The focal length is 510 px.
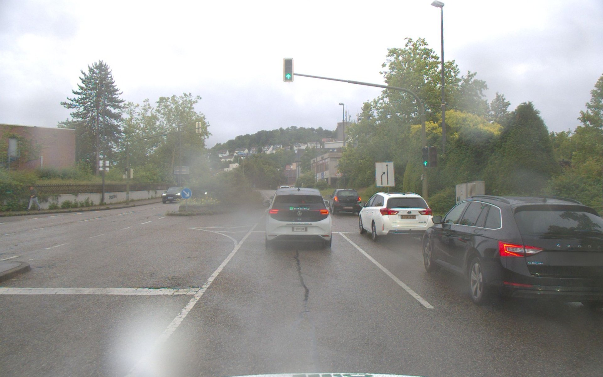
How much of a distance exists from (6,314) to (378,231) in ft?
33.5

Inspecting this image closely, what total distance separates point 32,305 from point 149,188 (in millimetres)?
52732

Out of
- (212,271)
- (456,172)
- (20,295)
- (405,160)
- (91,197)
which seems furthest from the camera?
(91,197)

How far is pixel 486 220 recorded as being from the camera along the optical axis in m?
7.31

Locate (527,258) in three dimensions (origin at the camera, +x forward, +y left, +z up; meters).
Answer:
(6.08, -2.65, -0.83)

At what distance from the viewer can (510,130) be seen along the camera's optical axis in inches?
777

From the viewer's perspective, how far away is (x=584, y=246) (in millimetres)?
5912

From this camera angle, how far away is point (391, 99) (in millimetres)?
46115

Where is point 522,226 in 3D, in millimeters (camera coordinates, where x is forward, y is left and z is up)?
(6140, -2619, -467)

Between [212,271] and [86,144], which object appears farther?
[86,144]

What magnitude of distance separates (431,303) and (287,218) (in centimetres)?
600

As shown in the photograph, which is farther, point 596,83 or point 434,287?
point 596,83

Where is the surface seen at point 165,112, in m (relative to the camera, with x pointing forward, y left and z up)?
(76.46, 21.29, 10.55)

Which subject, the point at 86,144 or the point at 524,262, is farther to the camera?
the point at 86,144

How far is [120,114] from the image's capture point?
71300mm

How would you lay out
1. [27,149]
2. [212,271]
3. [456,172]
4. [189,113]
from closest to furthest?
[212,271]
[456,172]
[27,149]
[189,113]

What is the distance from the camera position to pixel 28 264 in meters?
9.62

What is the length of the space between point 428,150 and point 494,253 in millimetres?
20932

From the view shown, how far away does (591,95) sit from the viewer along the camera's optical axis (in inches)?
1639

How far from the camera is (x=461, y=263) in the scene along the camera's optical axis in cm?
805

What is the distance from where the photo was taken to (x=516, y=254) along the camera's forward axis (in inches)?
239

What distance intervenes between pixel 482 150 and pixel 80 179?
36.2 m

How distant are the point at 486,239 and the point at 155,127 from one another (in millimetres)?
75536
